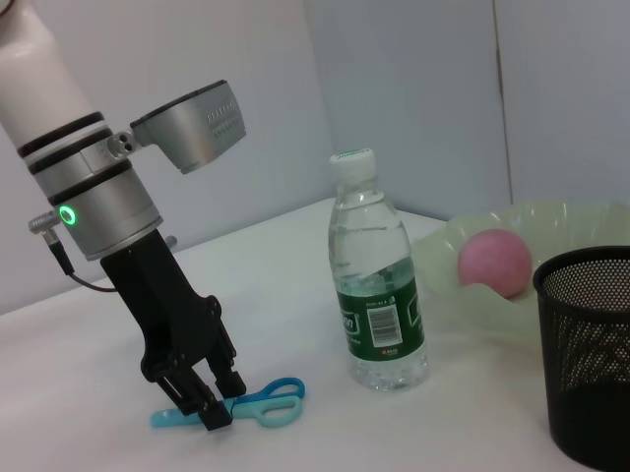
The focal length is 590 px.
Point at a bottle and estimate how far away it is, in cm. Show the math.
Position in the image: (368, 241)
Endpoints: (352, 150), (392, 389)
Size in the image = sqrt((392 - 352)^2 + (389 - 150)^2) = 242 px
Physical size ≈ 18.0 cm
Distance = focal length * physical size / size in the image = 590 * 18.0 / 242 = 43.9 cm
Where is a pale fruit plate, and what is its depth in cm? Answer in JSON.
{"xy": [554, 228], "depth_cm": 57.2}
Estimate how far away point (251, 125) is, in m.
0.906
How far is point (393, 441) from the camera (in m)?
0.396
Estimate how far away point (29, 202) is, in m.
0.772
